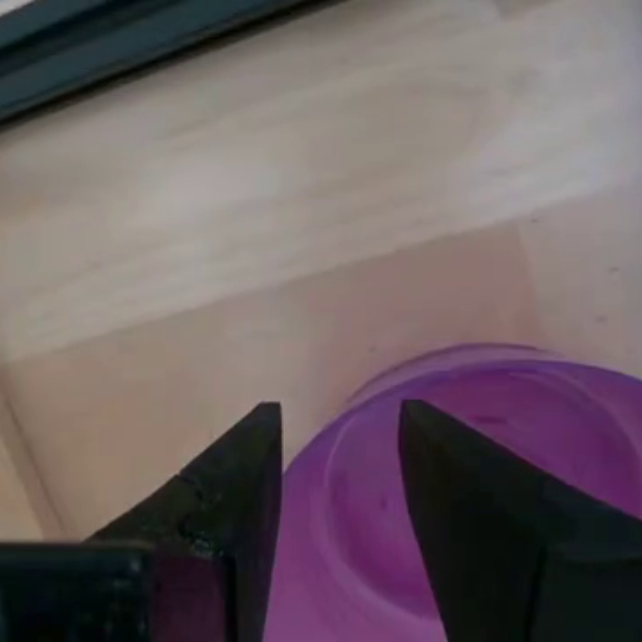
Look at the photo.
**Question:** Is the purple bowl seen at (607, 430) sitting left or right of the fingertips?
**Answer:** Right.

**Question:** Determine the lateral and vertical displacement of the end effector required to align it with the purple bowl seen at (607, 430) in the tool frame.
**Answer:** Right by 75 millimetres and down by 23 millimetres.

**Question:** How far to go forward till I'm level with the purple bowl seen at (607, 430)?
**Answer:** Approximately 35 millimetres.

